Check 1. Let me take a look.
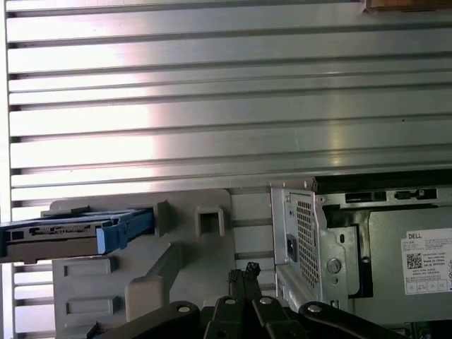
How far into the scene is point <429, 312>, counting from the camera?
18.6 cm
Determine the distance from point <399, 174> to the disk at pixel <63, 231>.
22.5 cm
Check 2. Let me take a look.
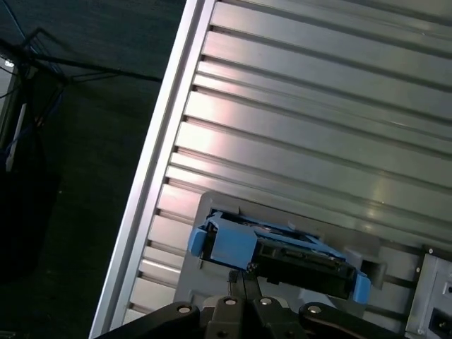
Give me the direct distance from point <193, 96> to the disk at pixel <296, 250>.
23.3 cm
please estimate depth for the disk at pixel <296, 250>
18.6 cm
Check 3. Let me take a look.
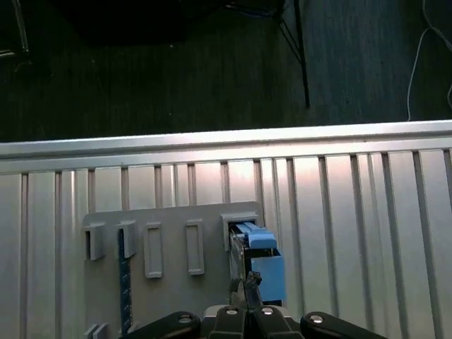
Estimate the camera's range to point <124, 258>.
29.6 cm
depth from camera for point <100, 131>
114.8 cm
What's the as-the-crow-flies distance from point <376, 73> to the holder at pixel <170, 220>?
126.3 cm
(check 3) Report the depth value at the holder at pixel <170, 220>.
31.8 cm
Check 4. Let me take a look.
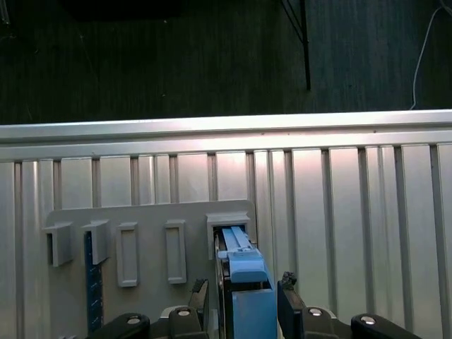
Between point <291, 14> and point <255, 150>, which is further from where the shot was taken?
Point <291, 14>
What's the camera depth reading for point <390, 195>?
29.3 cm
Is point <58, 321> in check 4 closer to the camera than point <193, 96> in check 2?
Yes
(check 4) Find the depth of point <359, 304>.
28.7 cm
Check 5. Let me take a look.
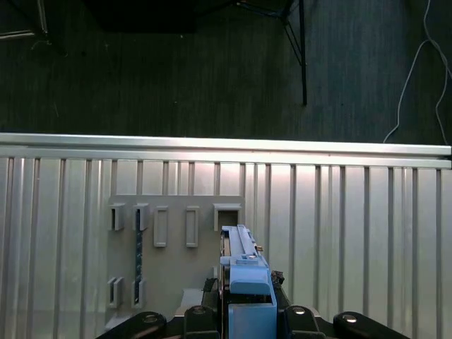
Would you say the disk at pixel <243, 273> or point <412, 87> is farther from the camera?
Point <412, 87>
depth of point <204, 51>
126.2 cm
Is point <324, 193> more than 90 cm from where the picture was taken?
No
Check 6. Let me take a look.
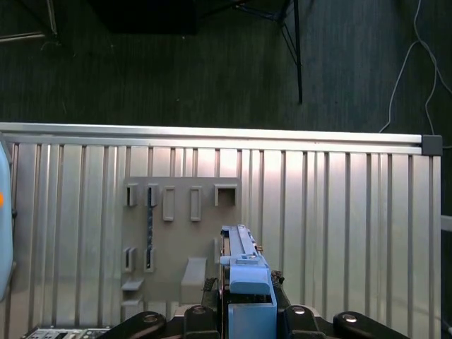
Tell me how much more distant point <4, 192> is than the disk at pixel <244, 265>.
31.0 cm
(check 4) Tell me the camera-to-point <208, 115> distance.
110.4 cm
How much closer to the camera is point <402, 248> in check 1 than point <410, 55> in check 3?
105.5 cm
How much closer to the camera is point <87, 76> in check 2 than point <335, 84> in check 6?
19.3 cm
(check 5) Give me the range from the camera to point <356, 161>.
44.2 cm
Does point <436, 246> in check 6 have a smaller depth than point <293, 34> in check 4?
Yes
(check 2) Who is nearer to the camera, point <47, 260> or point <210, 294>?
Point <210, 294>
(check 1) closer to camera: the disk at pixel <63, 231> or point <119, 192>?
The disk at pixel <63, 231>
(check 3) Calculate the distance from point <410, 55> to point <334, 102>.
42.6 cm
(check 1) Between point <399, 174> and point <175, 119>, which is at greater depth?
Point <175, 119>
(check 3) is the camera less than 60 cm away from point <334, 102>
No
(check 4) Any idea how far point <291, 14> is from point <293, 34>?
7.5 cm
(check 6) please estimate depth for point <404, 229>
50.8 cm
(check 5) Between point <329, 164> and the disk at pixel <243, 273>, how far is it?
35.6 cm
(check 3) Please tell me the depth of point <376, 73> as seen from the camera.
122.5 cm
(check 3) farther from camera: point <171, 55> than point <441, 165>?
Yes
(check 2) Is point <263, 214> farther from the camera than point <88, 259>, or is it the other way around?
Point <88, 259>
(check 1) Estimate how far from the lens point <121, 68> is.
34.8 cm
